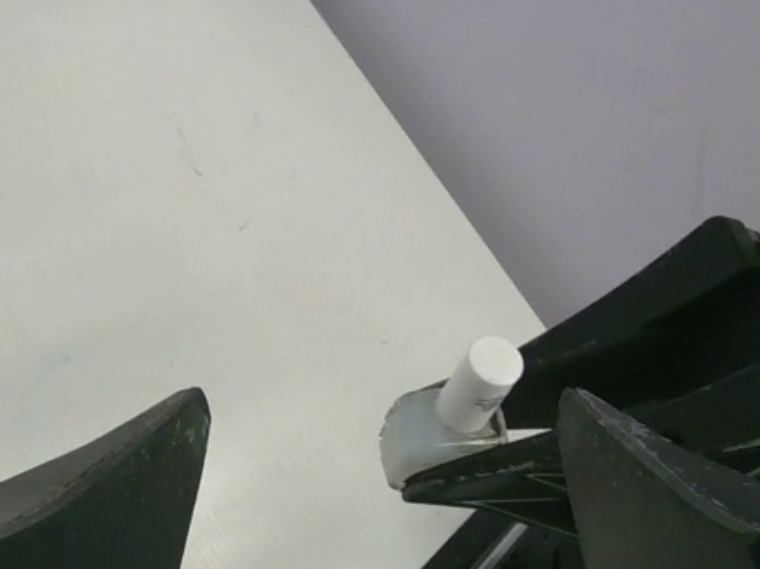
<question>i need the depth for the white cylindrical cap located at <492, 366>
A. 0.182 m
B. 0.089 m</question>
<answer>A</answer>
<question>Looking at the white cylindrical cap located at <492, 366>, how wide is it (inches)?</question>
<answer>0.6 in</answer>
